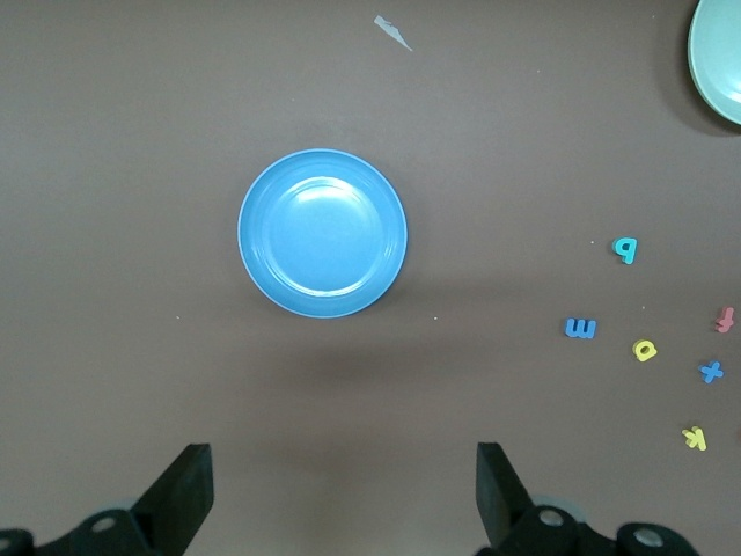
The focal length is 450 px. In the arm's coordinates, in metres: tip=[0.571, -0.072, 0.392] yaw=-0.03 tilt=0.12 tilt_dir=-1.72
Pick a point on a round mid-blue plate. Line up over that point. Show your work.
Round mid-blue plate: at (322, 222)
Going straight down, the gripper lands at: (370, 267)
Gap right in the image ≈ -0.057 m
Gap up in the image ≈ 0.055 m
Image right, in the arm's axes = (cos(yaw), sin(yaw)) = (cos(-0.03), sin(-0.03)) = (1.000, -0.030)
Image up, in the arm's axes = (-sin(yaw), cos(yaw)) = (0.030, 1.000)
Move = gap right · image right + gap up · image up = -0.057 · (1.000, -0.030) + 0.055 · (0.030, 1.000) = (-0.055, 0.057) m
New position = tip + move = (0.571, -0.072) + (-0.055, 0.057) = (0.516, -0.015) m
Distance to move = √((-0.055)² + 0.057²) = 0.079 m
Lined up to begin with (within 0.02 m)? 0.079 ≥ 0.02, so no
